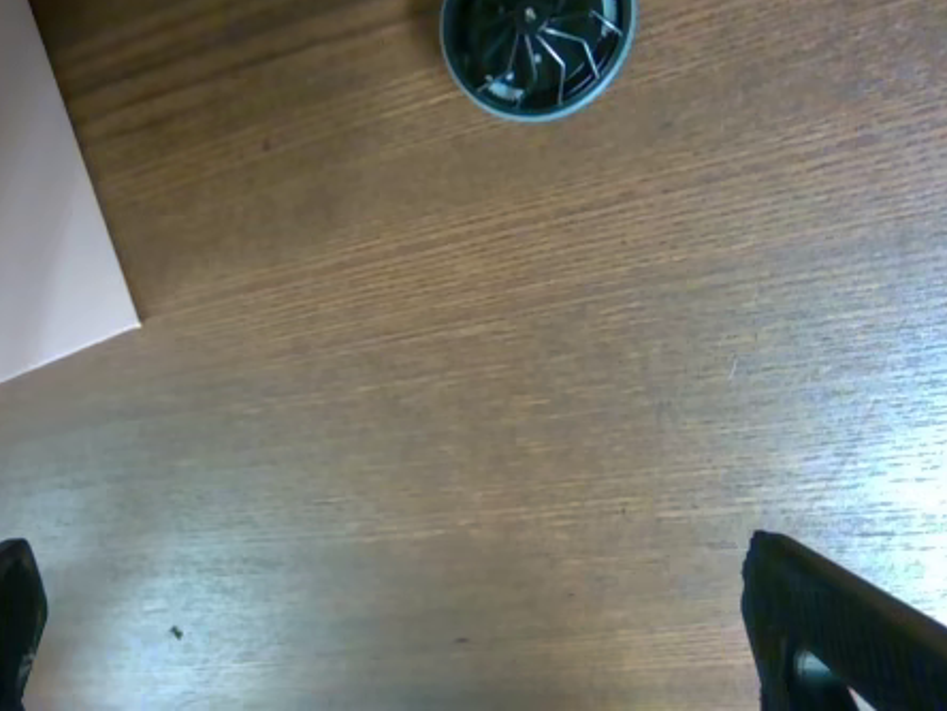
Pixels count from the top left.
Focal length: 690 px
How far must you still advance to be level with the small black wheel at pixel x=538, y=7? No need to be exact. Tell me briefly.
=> 13 cm or so.
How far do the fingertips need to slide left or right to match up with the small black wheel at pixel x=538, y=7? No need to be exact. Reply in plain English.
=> For the small black wheel at pixel x=538, y=7: 4 cm to the right.
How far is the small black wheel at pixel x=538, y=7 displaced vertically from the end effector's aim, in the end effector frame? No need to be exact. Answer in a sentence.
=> That's 7 cm up, gripper frame.
